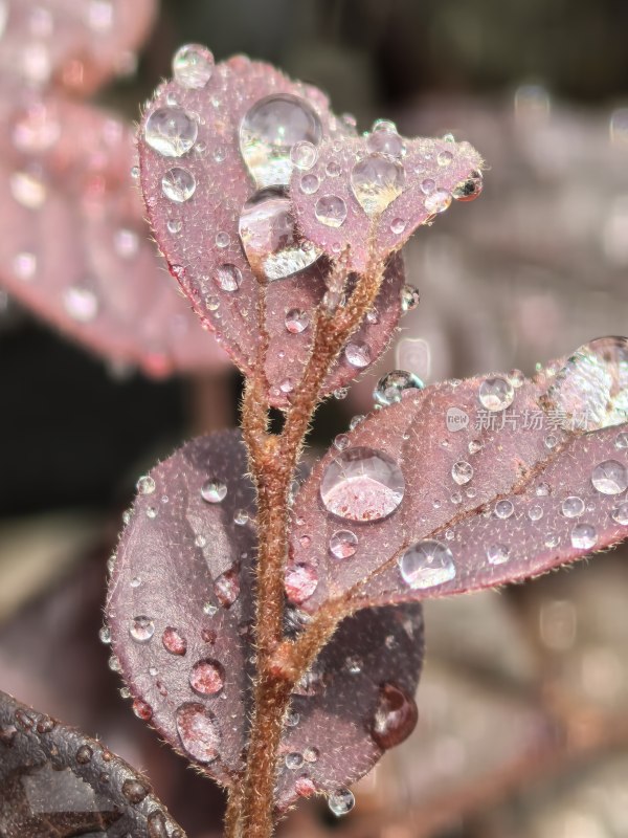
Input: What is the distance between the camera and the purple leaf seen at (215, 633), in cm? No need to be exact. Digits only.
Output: 6
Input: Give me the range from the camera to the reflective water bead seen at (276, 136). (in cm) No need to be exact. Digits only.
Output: 7
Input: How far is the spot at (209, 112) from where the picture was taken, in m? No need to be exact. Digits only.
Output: 0.07
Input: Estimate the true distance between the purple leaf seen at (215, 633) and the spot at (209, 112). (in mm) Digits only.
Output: 24
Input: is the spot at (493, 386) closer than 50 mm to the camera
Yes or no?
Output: No.
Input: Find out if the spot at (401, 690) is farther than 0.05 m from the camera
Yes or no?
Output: Yes.
